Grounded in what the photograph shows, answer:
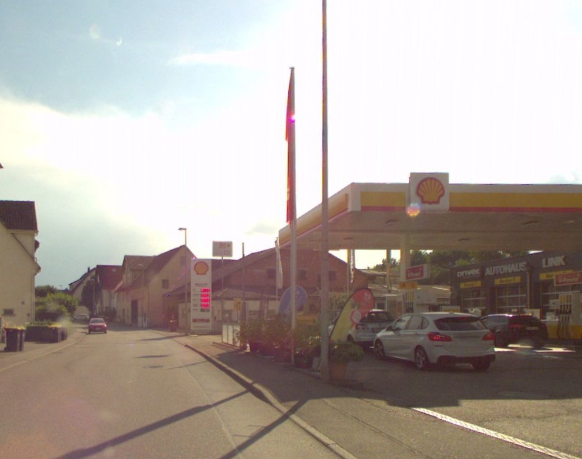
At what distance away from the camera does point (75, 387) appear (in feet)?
36.0

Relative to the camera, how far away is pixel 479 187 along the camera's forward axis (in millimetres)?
19243

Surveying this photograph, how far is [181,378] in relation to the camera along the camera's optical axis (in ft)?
42.1

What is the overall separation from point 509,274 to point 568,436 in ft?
108

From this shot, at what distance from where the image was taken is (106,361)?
57.0 feet

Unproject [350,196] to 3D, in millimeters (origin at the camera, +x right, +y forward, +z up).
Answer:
(1583, 18235, 923)

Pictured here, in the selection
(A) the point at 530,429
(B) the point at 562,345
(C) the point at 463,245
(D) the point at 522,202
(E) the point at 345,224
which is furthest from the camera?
(C) the point at 463,245

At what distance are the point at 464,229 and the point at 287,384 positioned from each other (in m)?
14.6

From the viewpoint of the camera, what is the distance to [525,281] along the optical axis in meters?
37.2

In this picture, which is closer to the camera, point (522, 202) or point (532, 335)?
point (522, 202)

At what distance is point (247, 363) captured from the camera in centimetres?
1553

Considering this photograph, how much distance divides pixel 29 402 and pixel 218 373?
6069mm

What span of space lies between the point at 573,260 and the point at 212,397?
28.6 metres

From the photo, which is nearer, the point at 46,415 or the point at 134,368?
the point at 46,415

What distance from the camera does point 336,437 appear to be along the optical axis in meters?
6.63

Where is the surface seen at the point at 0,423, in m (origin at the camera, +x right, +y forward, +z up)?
(-4.20, 6.91, -2.75)

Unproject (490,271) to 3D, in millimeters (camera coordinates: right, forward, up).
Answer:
(12390, 40314, -3012)

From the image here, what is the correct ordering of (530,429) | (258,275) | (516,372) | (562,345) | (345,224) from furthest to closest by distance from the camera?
(258,275) → (562,345) → (345,224) → (516,372) → (530,429)

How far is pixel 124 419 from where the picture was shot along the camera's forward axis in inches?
295

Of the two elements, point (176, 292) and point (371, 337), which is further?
point (176, 292)

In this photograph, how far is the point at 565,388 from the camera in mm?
11893

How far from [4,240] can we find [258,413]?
109ft

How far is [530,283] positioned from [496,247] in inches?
335
